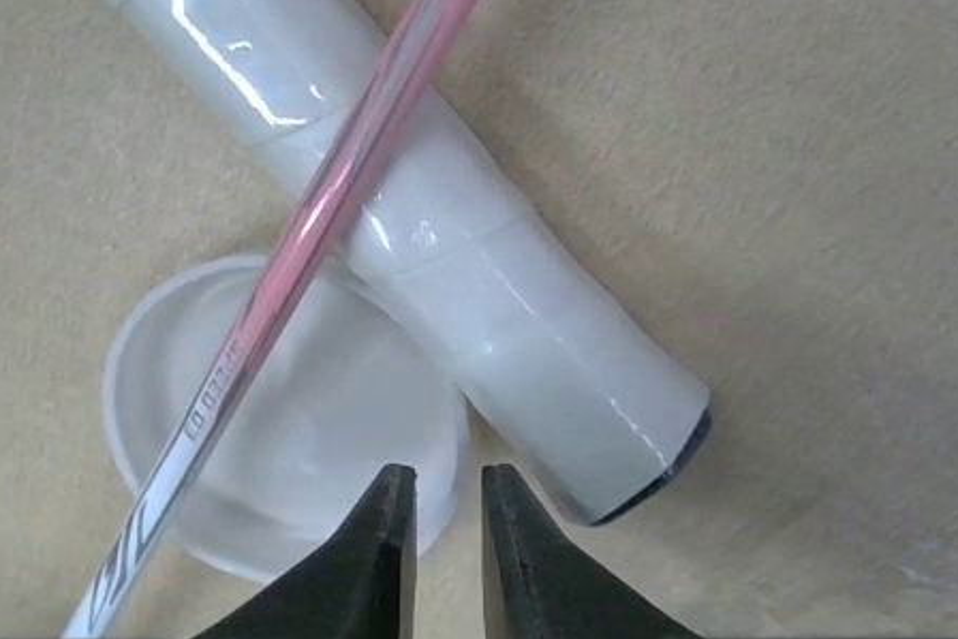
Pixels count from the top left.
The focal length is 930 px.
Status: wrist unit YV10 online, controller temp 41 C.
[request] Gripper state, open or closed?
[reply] It's open, with a visible gap between the two fingers and nothing held in it.
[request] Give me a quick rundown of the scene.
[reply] A thin pink and silver shaft lies diagonally across a white wrapped cylinder and a shallow round white dish or lid. Everything sits on a tan, slightly textured surface. Two dark gripper fingers come in from the bottom edge.
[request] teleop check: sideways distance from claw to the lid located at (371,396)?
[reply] Left 0.6 inches.
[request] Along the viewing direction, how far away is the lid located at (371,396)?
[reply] About 6.7 inches.
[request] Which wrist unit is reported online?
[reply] YV10
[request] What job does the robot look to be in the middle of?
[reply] It looks like it's positioning over a few items on a tan surface, maybe to pick one up, but the exact task isn't clear.
